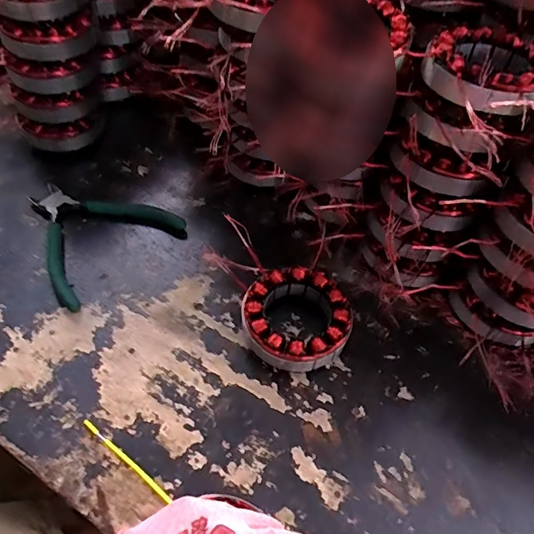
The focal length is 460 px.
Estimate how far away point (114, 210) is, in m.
0.420
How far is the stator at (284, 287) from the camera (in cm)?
37.6
